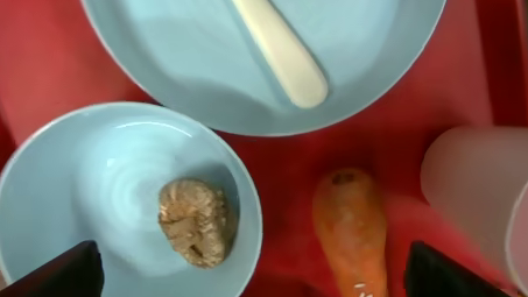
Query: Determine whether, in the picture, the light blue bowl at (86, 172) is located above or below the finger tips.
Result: Above.
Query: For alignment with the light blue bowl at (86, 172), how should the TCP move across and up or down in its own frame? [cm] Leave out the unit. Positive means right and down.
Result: (-9.3, 4.2)
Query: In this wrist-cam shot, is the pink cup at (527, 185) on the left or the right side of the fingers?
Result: right
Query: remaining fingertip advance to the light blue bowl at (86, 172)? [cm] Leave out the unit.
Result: 10.5
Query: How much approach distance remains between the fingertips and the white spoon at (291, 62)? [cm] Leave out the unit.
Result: 12.9
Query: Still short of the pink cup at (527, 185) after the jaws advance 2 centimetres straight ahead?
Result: Yes.
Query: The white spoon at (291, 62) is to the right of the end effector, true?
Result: Yes.
